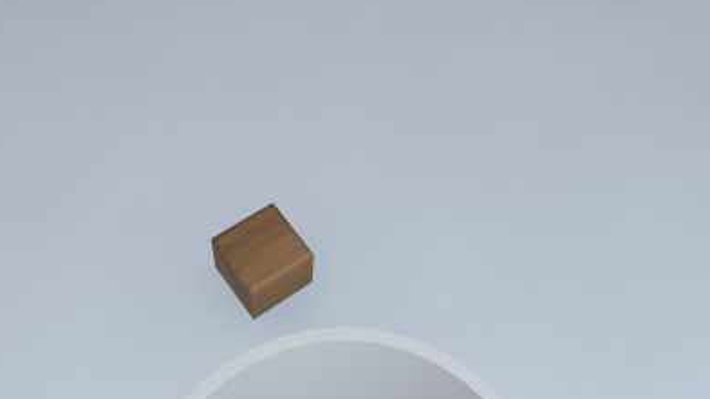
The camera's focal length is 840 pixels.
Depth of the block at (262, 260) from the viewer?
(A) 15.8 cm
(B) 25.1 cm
(B) 25.1 cm
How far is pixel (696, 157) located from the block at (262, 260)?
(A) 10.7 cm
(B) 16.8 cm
(B) 16.8 cm
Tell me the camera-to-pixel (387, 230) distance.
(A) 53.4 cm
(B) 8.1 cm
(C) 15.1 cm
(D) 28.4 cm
(D) 28.4 cm
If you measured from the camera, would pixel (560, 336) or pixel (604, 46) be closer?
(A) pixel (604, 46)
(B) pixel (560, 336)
(B) pixel (560, 336)
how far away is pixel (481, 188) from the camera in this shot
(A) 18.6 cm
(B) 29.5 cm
(B) 29.5 cm
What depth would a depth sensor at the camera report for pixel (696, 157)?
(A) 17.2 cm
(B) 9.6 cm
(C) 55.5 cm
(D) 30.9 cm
(D) 30.9 cm
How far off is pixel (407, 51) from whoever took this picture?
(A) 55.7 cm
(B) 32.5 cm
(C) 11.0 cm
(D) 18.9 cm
(B) 32.5 cm
